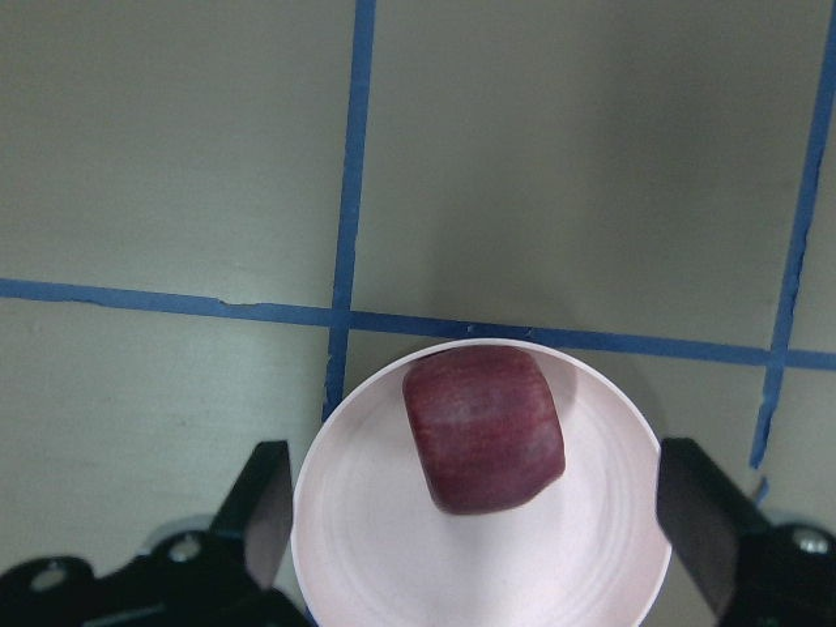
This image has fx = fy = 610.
Q1. To spot the plate at 576,558 near the end of an edge-to-edge sweep of the photo, should the sweep begin at the left or right edge?
A1. left

Q2. After a quarter turn to the left, which edge would the plate at 576,558 be closer to, the top or bottom?
A2. top

